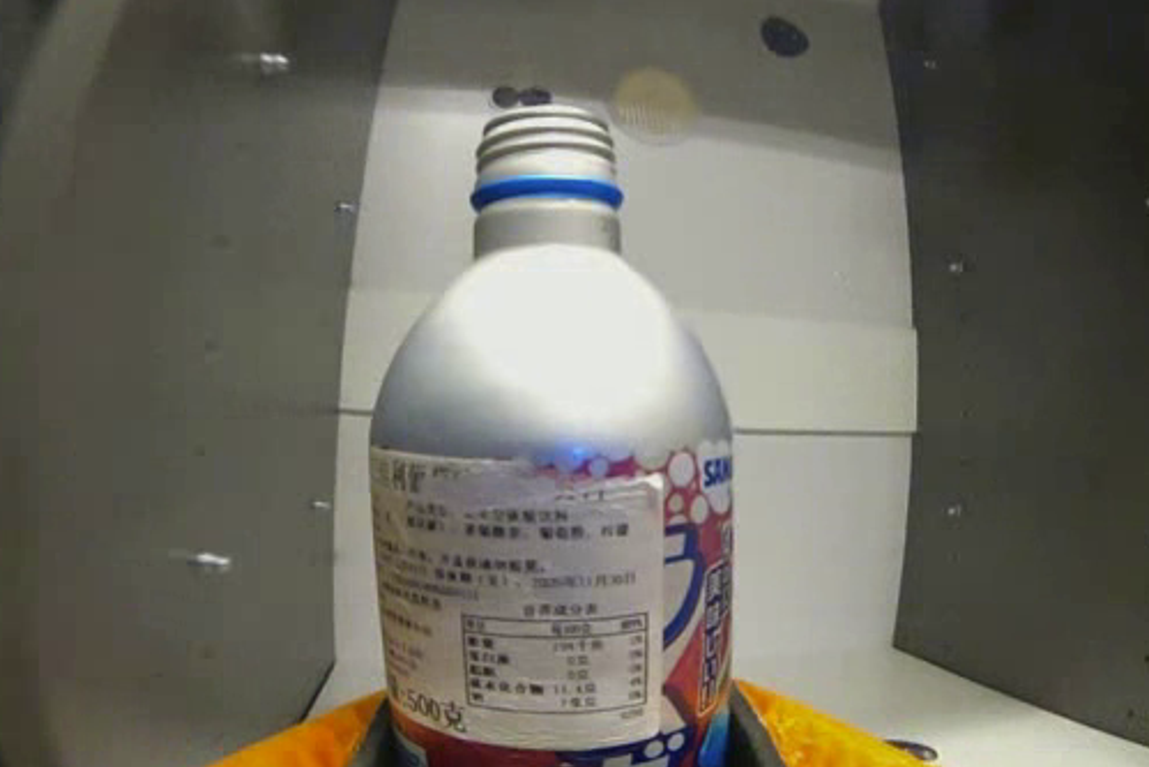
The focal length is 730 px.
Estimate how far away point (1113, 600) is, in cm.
25.2
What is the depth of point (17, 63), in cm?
50.9
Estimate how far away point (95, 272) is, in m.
0.119
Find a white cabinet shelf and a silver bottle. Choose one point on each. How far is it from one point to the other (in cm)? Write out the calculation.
White cabinet shelf: at (961, 742), depth ≈ 25.8 cm
Silver bottle: at (546, 572), depth ≈ 9.0 cm
Difference in the image plane ≈ 23.5 cm
Depth difference = 25.8 - 9.0 = 16.8 cm
Straight-line distance = √(difference in the image plane² + depth difference²) = √(23.5² + 16.8²) = 28.9 cm
